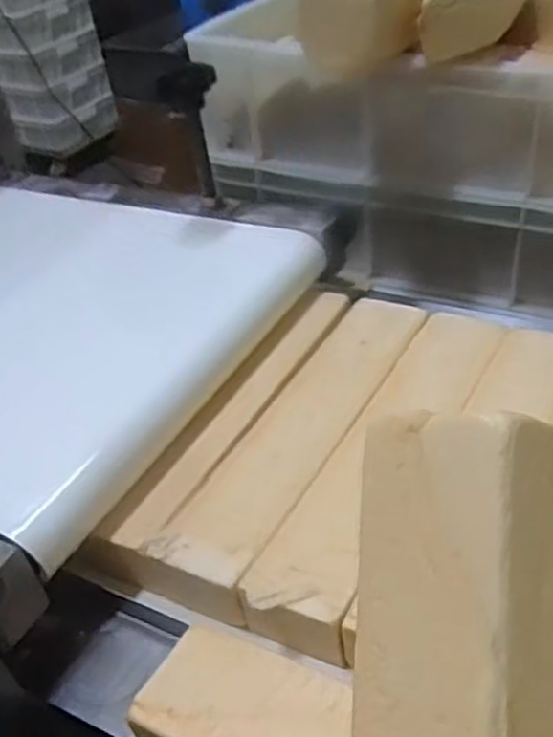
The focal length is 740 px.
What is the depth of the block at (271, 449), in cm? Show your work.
Edges: (365, 299), (182, 605)
True size ~ 30.3 cm
Apparent size = sqrt((365 - 182)**2 + (605 - 299)**2) = 357 px
Distance = focal length * true size / apparent size = 740 * 30.3 / 357 = 62.8 cm
